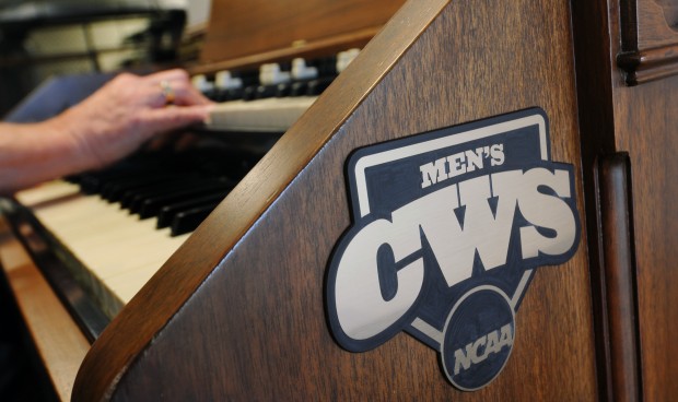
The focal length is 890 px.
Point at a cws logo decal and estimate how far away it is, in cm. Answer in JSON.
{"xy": [451, 239], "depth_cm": 62.3}
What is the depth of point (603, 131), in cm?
66.9
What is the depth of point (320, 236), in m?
0.581
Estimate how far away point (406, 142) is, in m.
0.602
